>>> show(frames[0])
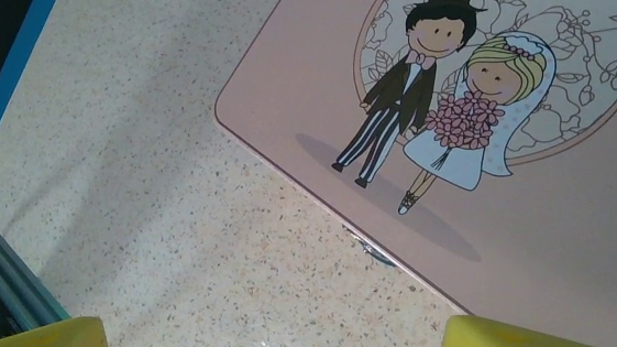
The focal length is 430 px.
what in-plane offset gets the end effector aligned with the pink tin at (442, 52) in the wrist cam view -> 79 mm to the right; 37 mm up.
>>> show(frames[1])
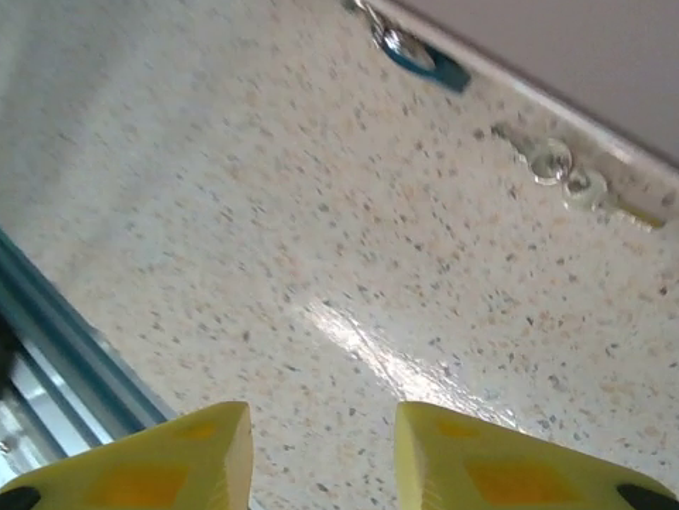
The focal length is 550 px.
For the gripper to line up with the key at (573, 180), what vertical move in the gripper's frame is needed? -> 5 mm up.
